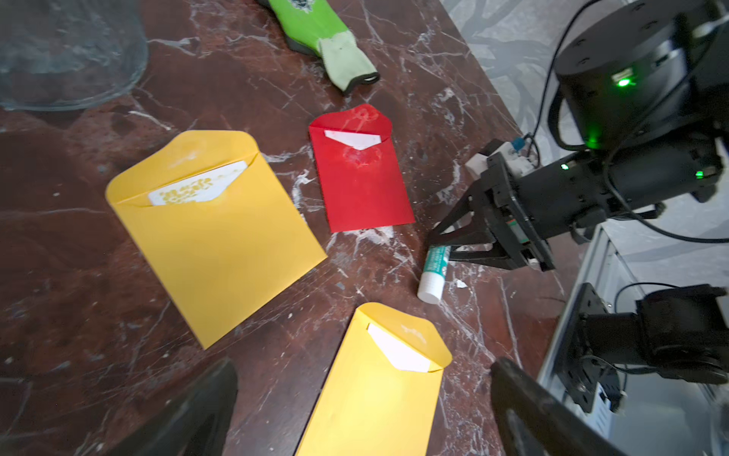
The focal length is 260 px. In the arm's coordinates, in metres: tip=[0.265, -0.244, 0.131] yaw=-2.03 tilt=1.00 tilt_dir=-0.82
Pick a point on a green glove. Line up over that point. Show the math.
Green glove: at (327, 35)
Spot straight below the gripper: (285, 363)
Offset right in the picture ≈ 0.004 m
Offset up in the picture ≈ 0.347 m
Picture right, in the arm's axes = (cos(yaw), sin(yaw)) = (cos(-2.03), sin(-2.03)) = (-0.443, -0.896)
Picture up, in the arm's axes = (-sin(yaw), cos(yaw)) = (0.896, -0.443)
Move = offset right × picture right + offset up × picture up = 0.004 × (-0.443, -0.896) + 0.347 × (0.896, -0.443) = (0.309, -0.157) m
Goal = tip + move = (0.265, -0.244) + (0.309, -0.157) = (0.574, -0.401) m
Length of the move = √(0.309² + (-0.157)²) = 0.347 m
Lined up before moving (within 0.02 m)? 0.347 ≥ 0.02, so no
